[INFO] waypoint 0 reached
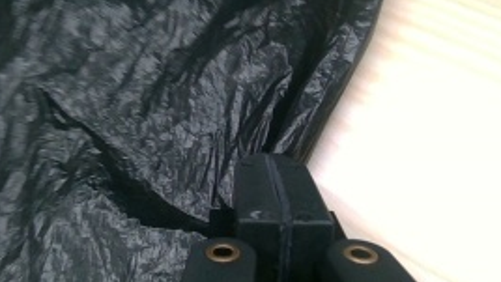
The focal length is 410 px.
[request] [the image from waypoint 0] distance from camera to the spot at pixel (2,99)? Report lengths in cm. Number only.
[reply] 14.4
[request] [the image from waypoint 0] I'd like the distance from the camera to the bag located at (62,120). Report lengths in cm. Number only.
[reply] 13.5
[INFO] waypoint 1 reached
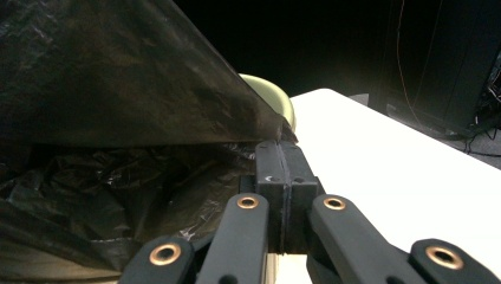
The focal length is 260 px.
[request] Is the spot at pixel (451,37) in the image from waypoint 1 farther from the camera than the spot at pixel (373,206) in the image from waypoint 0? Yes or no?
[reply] yes
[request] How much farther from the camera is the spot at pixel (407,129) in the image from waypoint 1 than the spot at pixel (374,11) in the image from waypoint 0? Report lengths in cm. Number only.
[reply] 34.8
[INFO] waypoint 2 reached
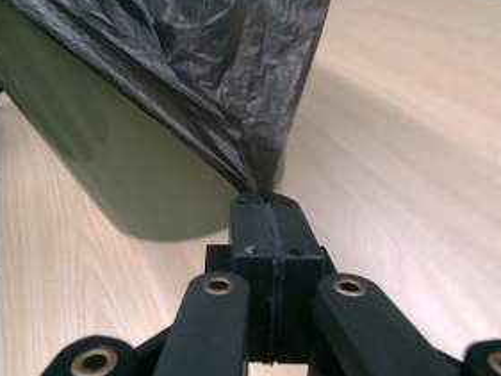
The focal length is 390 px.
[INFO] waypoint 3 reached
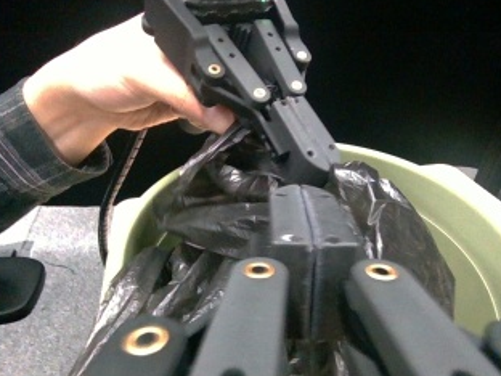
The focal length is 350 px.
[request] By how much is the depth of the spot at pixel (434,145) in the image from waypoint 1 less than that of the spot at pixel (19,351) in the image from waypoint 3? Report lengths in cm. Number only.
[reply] 61.1
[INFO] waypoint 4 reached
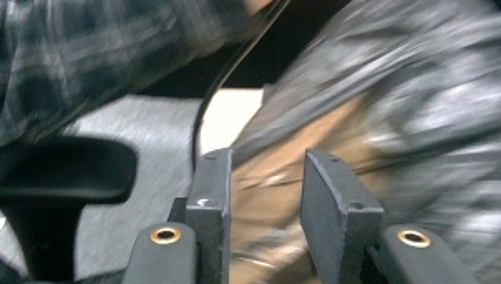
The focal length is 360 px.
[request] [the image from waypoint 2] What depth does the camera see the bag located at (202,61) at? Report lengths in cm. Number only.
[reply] 13.9
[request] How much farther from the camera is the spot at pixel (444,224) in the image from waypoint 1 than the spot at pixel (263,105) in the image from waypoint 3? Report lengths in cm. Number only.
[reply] 15.6
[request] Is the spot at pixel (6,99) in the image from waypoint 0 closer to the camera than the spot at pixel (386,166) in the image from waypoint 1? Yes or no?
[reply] yes
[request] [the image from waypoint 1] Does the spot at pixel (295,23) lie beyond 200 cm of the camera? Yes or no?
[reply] no
